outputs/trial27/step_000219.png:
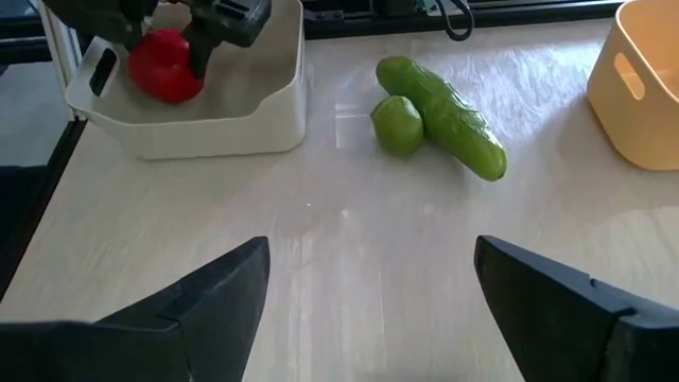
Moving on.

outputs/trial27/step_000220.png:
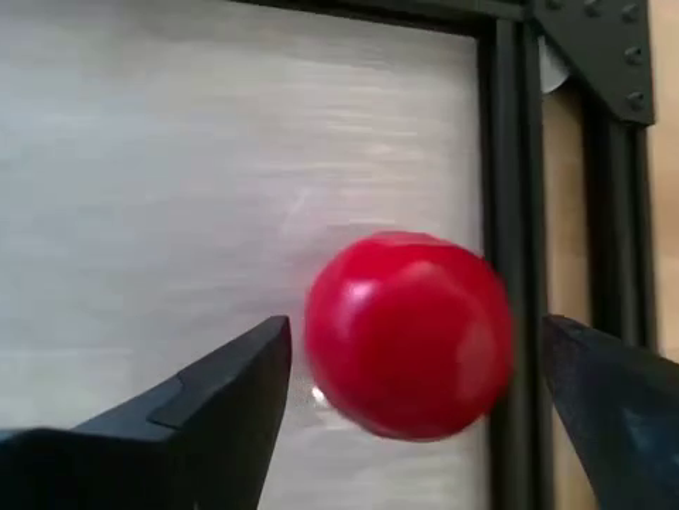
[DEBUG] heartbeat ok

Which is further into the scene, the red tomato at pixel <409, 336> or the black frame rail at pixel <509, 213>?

the black frame rail

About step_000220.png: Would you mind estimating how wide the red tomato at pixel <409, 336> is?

2.5 inches

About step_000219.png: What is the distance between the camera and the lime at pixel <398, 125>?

11.8 inches

